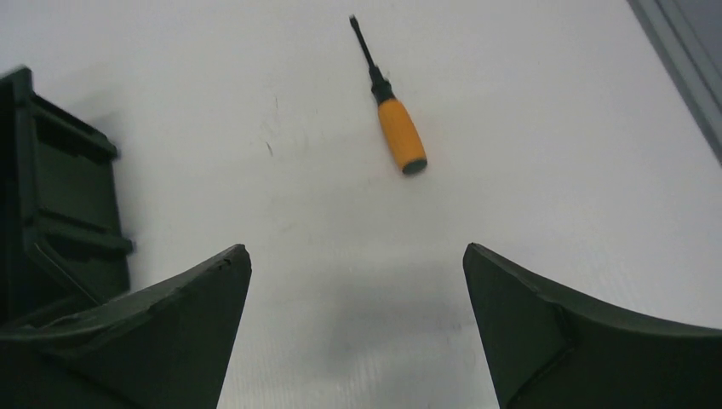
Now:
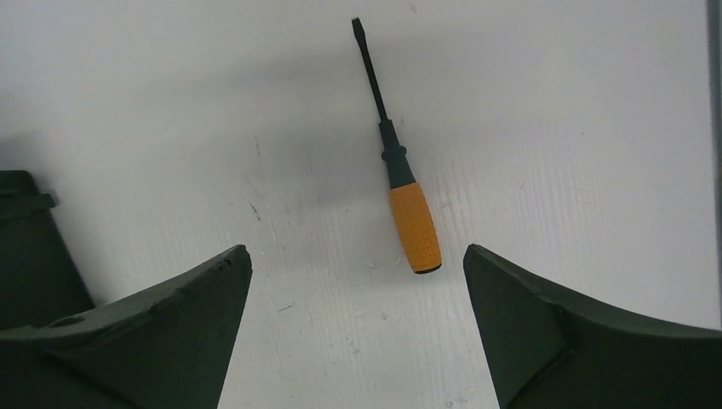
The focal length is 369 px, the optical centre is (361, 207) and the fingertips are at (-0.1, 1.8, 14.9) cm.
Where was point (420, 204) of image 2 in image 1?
[402, 113]
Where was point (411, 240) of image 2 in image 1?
[395, 137]
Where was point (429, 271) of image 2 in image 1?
[414, 169]
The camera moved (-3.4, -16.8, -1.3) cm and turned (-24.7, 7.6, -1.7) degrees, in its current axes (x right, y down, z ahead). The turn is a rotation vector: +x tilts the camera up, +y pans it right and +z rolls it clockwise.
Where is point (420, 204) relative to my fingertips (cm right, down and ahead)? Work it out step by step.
Same point in image 1: (402, 113)
Lens distortion: small
Without the rotation = (402, 113) rotated by (24.7, -7.6, 1.7) degrees = (362, -89)
Shift in y = -89 - 204 = -293 px
Pixels from centre = -89 - 207 = -296 px
Depth = (focal length * move down - pixels from centre * move ahead) / shift = (369 * (-16.8) - (-296) * (-1.3)) / (-293) = (-6199.2 - 384.8) / (-293) = -6584 / (-293) = 22.5 cm
Right of the camera = (x - centre x) * depth / focal length = (420 - 361) * 22.5 / 369 = 3.6 cm
Down from the camera = (y - centre y) * depth / focal length = (204 - 207) * 22.5 / 369 = -0.2 cm
Offset = (right, down, depth) - fingertips = (3.6, -0.2, 22.5) - (-0.1, 1.8, 14.9) = (3.7, -2.0, 7.6) cm
Is that point where the fingertips would close? no
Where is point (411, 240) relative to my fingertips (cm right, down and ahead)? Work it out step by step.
Same point in image 1: (395, 137)
Lens distortion: small
Without the rotation = (395, 137) rotated by (24.7, -7.6, 1.7) degrees = (352, -54)
Shift in y = -54 - 240 = -294 px
Pixels from centre = -54 - 207 = -261 px
Depth = (focal length * move down - pixels from centre * move ahead) / shift = (369 * (-16.8) - (-261) * (-1.3)) / (-294) = (-6199.2 - 339.3) / (-294) = -6538.5 / (-294) = 22.2 cm
Right of the camera = (x - centre x) * depth / focal length = (411 - 361) * 22.2 / 369 = 3.0 cm
Down from the camera = (y - centre y) * depth / focal length = (240 - 207) * 22.2 / 369 = 2.0 cm
Offset = (right, down, depth) - fingertips = (3.0, 2.0, 22.2) - (-0.1, 1.8, 14.9) = (3.1, 0.2, 7.3) cm
Is that point where the fingertips would close? no
